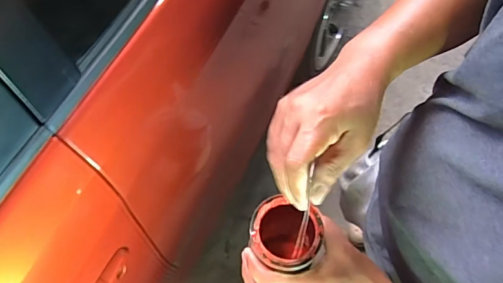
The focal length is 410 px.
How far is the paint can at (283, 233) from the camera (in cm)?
43.6
